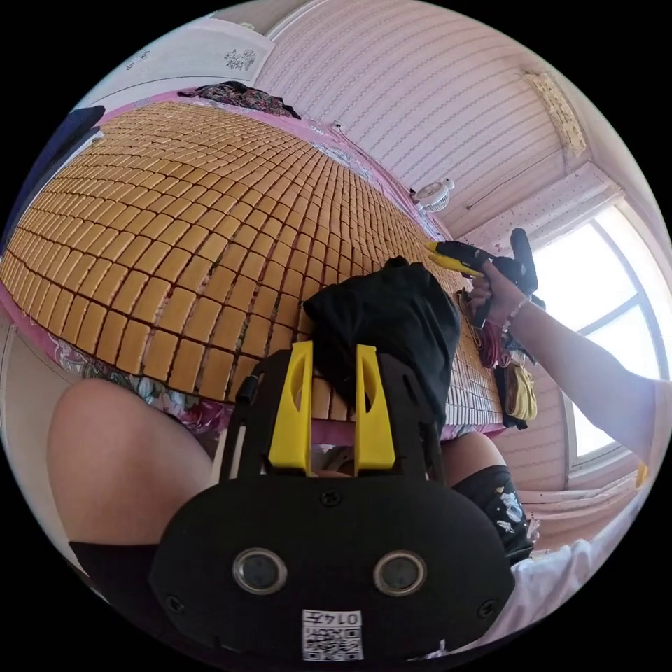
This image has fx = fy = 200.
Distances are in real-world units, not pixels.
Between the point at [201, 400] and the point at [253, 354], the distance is 6.6 cm.
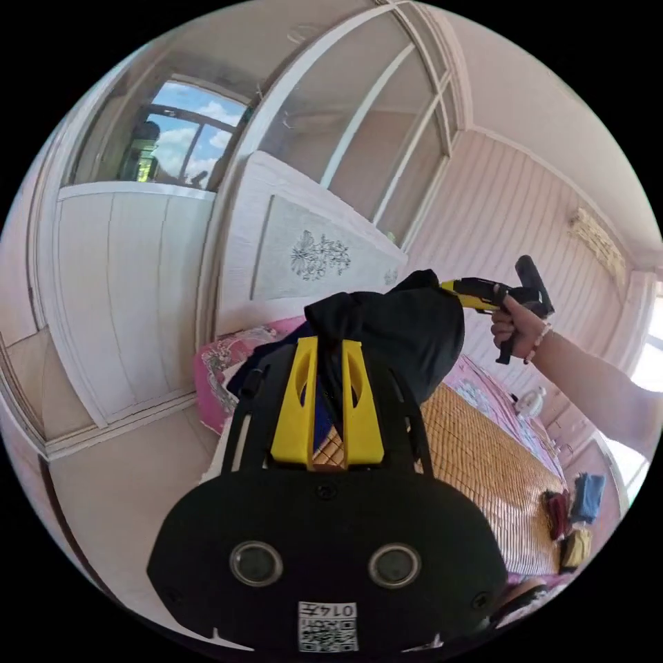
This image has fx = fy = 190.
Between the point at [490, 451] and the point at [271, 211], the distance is 137.3 cm.
